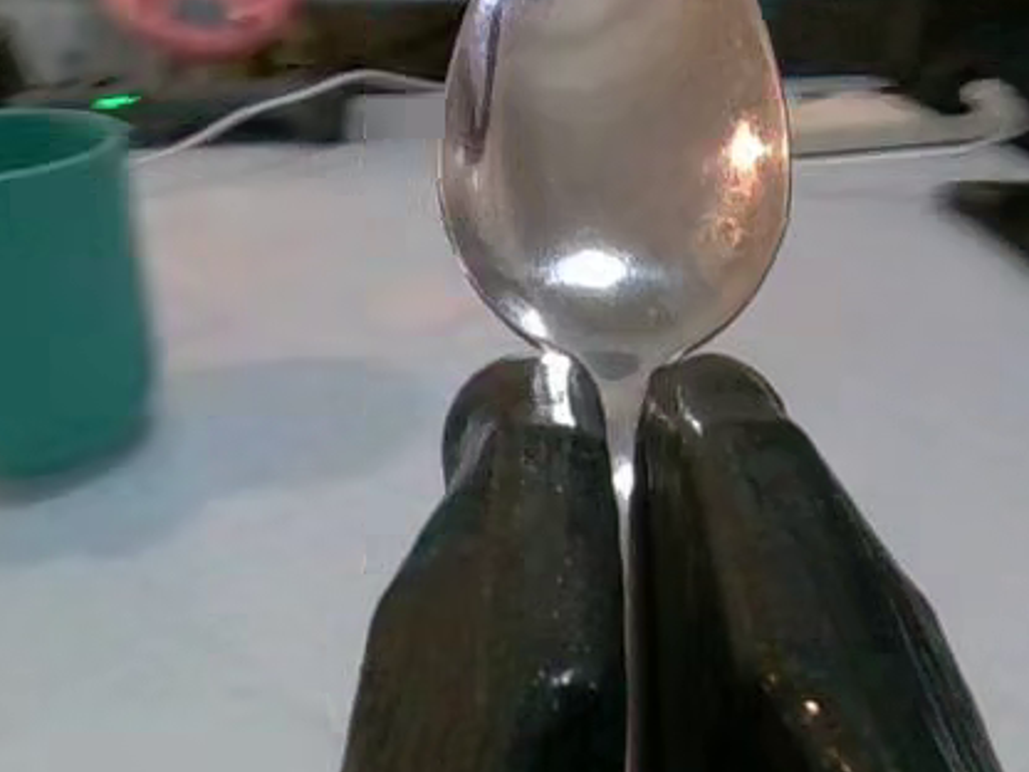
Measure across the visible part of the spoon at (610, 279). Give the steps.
Physical span ≈ 3.3 cm
Opposite edges: (471, 279), (763, 279)
Span in pixels = 763 - 471 = 292 px
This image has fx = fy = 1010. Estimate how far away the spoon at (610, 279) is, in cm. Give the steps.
Distance from the camera = focal length * physical span / span in pixels = 1010 * 3.3 / 292 = 11.4 cm
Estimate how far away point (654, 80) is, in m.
0.111
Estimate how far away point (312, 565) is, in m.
0.257
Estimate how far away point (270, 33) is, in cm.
62.8
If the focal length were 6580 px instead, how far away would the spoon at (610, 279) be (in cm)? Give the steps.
Distance from the camera = focal length * physical span / span in pixels = 6580 * 3.3 / 292 = 74.4 cm
